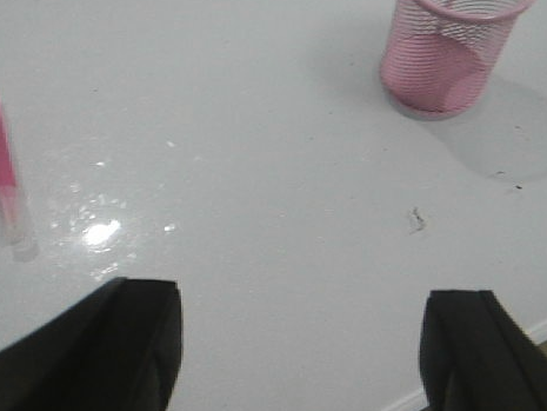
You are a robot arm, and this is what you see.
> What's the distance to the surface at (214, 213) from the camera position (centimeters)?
38.9 centimeters
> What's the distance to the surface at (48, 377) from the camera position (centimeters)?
8.0 centimeters
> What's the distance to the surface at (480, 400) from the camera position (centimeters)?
8.0 centimeters
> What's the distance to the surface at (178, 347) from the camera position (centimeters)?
11.2 centimeters
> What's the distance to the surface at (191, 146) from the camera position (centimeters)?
41.7 centimeters
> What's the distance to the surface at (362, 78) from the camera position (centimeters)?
44.3 centimeters
